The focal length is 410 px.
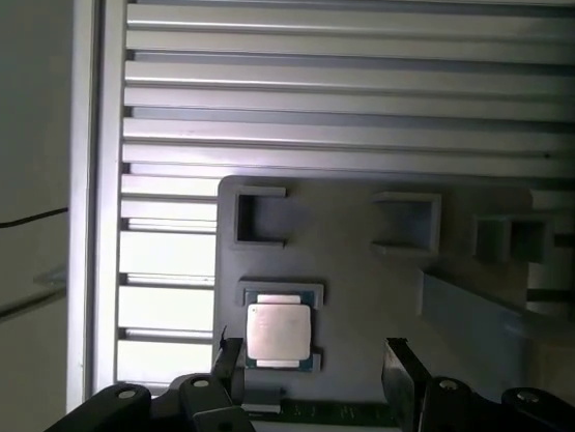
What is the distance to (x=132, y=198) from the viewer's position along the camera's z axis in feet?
0.952

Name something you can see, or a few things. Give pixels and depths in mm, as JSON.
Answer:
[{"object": "cpu", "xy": [279, 332], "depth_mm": 267}]

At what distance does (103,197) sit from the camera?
0.290m

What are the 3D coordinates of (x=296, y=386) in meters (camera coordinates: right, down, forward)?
(0.006, 0.120, 0.284)

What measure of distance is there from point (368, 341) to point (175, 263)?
0.146 metres

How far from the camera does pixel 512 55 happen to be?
287mm

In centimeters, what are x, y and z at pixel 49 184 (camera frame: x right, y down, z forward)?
(-65.3, -8.5, 110.9)

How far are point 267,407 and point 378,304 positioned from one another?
10.1 cm

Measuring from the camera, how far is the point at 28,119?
1.107 m

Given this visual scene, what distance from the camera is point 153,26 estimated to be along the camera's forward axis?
28.9 cm

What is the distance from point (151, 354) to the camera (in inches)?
11.48

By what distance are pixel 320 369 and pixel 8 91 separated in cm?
122.4

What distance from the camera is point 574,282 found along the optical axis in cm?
28.6

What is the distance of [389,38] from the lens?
0.288m

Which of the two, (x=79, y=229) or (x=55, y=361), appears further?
(x=55, y=361)

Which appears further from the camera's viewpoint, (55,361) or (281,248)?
(55,361)

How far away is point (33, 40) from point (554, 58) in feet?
4.115

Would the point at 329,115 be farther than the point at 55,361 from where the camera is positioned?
No
